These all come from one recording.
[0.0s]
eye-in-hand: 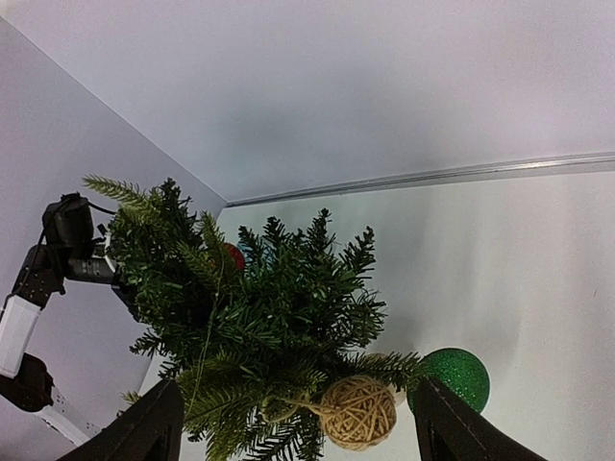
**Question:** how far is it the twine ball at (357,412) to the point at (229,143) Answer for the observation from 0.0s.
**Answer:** 27.6 inches

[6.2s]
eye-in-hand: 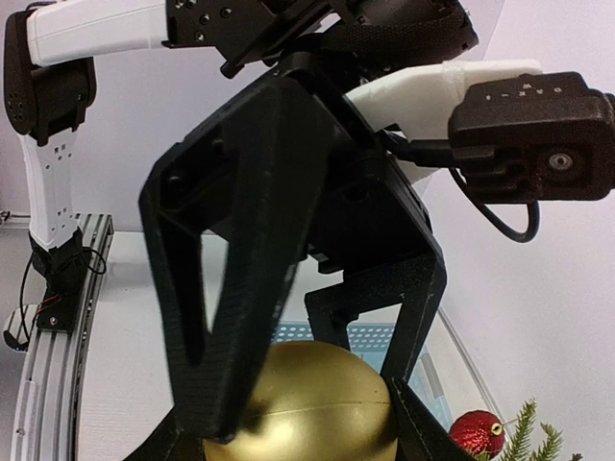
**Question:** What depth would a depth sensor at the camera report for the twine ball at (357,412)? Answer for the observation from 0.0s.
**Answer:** 7.4 inches

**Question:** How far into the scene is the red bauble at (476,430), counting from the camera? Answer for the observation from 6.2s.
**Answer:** 9.0 inches

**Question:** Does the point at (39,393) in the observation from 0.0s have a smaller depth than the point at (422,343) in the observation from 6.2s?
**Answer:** no

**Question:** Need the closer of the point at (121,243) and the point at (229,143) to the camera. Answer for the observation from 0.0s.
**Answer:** the point at (121,243)

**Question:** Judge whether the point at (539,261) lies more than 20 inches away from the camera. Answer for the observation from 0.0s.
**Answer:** no

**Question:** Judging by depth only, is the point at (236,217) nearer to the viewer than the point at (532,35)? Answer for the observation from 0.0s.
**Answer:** no

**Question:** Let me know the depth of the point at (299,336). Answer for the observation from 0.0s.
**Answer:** 7.8 inches

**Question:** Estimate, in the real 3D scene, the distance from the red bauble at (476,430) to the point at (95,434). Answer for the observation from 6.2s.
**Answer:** 18.5 inches

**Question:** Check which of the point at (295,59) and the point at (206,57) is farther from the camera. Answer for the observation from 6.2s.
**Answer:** the point at (206,57)

